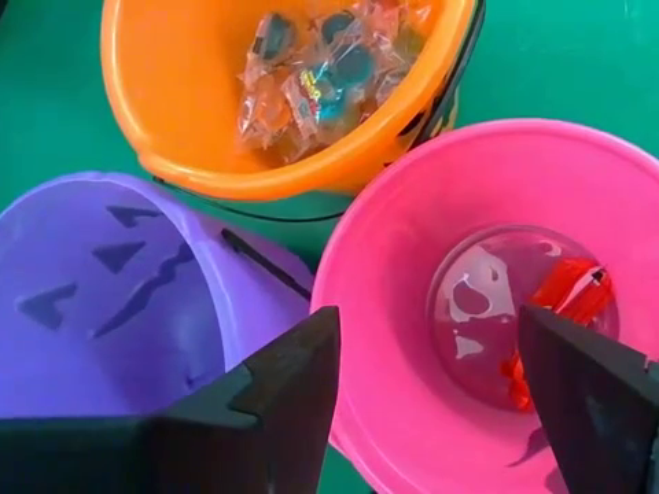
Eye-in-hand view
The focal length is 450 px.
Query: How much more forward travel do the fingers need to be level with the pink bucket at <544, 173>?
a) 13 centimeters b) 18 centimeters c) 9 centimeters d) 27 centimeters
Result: c
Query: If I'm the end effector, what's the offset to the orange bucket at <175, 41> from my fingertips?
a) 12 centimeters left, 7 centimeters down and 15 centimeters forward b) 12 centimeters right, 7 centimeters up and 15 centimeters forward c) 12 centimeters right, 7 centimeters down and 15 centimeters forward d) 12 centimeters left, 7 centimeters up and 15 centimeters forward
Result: d
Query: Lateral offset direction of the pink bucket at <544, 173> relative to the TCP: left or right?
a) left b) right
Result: b
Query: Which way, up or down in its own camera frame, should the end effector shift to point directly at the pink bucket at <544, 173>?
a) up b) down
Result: a
